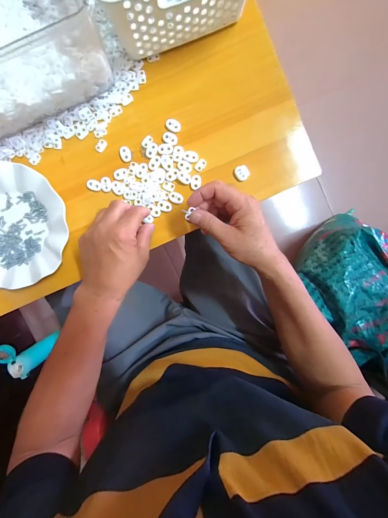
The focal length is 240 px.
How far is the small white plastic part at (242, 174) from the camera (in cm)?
36.2
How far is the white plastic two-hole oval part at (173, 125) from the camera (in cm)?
35.9
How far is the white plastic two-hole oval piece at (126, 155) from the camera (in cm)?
36.4
